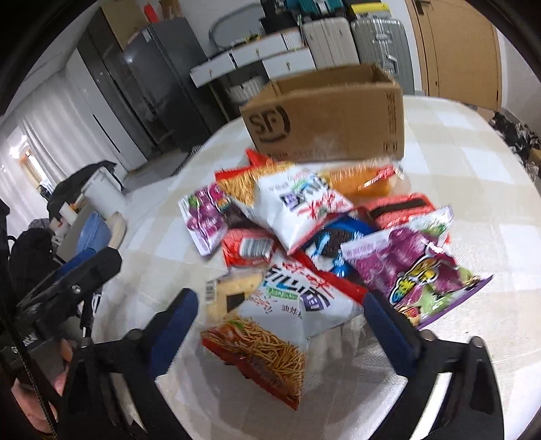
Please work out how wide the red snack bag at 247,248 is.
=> 36 millimeters
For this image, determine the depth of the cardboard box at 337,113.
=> 204 millimeters
